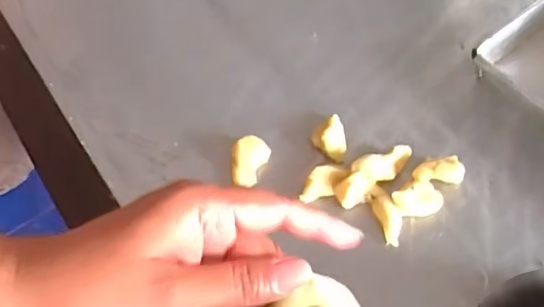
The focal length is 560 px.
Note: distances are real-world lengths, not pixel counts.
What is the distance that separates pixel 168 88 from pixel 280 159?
0.359ft

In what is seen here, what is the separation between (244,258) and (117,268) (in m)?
0.061

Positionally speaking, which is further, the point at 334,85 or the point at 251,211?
the point at 334,85

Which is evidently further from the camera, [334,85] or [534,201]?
[334,85]

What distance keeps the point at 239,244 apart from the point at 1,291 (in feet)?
0.342

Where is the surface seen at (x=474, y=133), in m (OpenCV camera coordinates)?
(0.143, -0.014, 0.389)

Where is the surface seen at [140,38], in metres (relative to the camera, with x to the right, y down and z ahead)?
(-0.109, -0.095, 0.466)

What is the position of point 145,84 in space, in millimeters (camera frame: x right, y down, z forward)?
(-98, -53, 436)

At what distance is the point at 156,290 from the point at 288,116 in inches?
7.61

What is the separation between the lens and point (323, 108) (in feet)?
1.315

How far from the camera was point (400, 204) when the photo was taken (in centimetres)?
34.7

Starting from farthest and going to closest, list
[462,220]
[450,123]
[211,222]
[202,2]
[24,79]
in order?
[202,2], [24,79], [450,123], [462,220], [211,222]

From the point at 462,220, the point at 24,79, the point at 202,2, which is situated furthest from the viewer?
the point at 202,2

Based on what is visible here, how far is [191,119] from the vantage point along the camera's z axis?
0.409 metres

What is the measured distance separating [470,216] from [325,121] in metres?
0.116

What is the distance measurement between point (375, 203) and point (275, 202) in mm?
107

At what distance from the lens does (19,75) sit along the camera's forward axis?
0.455 meters

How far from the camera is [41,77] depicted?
17.37 inches

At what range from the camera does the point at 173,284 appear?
9.48 inches

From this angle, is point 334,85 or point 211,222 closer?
point 211,222

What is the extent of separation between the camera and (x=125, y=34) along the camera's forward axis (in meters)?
0.471

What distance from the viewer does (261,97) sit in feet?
1.359

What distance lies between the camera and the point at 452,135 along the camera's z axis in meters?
0.386
